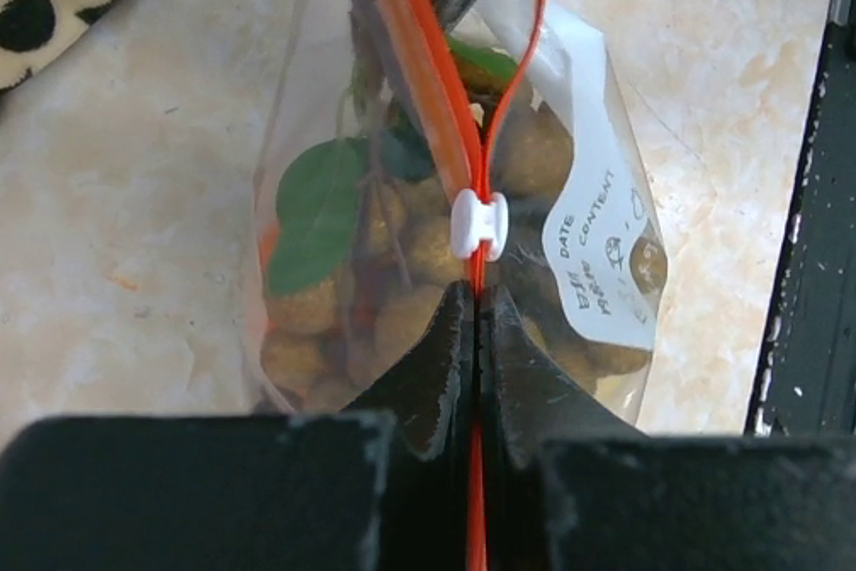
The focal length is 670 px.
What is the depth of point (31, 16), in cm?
29.8
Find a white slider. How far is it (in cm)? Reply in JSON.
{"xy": [478, 221], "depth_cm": 14.3}
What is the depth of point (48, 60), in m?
0.318
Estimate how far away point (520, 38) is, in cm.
18.2
